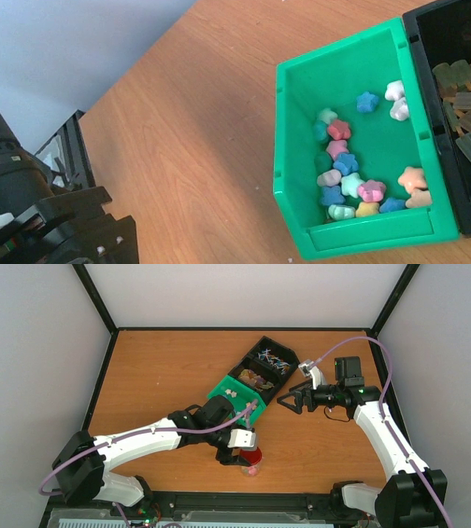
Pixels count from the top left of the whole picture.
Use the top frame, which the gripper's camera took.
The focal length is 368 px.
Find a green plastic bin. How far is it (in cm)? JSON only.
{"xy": [339, 82], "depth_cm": 36.3}
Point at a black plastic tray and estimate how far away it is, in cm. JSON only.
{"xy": [450, 31], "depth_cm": 30.7}
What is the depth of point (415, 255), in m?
0.285
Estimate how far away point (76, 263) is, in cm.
8.6
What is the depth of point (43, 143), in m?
0.785
